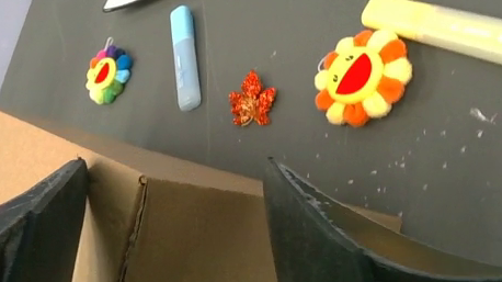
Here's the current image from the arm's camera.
If the image were mirrored left-to-right, which side would the sunflower toy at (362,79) be on relative to the red star-shaped trinket, left or right?
(1) left (2) right
(1)

Is it untrue that the sunflower toy is not left of the red star-shaped trinket?
(1) yes (2) no
(2)

